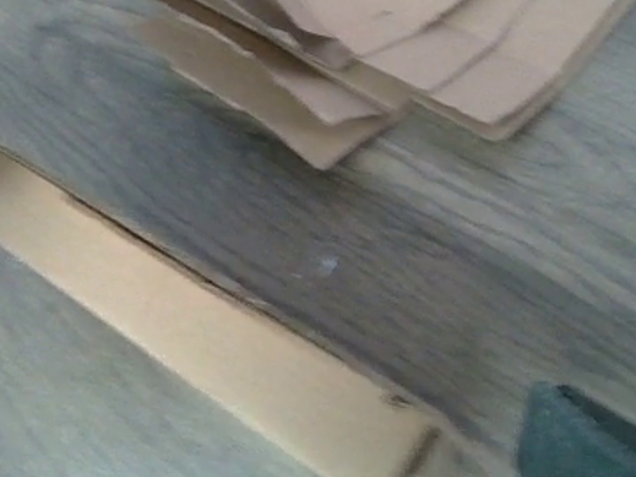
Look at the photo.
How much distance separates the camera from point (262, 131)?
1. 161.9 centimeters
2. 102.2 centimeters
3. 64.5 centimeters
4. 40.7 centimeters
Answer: 4. 40.7 centimeters
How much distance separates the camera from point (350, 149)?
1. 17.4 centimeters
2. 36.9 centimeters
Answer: 2. 36.9 centimeters
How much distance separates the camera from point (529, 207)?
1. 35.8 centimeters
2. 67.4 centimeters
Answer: 1. 35.8 centimeters
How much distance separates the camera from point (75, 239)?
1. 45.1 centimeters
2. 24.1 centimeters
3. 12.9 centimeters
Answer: 2. 24.1 centimeters
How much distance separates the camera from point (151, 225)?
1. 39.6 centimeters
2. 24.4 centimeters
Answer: 1. 39.6 centimeters
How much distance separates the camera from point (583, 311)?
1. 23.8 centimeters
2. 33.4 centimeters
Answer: 2. 33.4 centimeters
